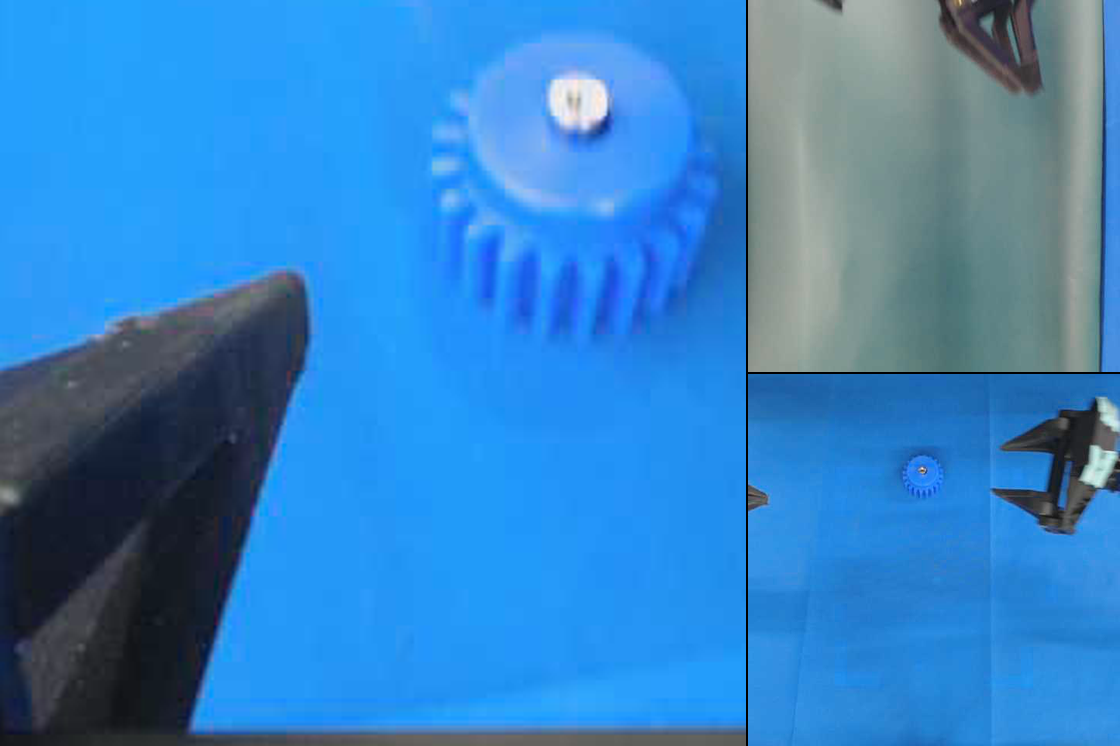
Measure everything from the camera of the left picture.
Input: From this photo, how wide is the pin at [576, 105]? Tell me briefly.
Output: It measures about 0.014 meters.
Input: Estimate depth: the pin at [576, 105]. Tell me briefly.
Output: About 0.313 meters.
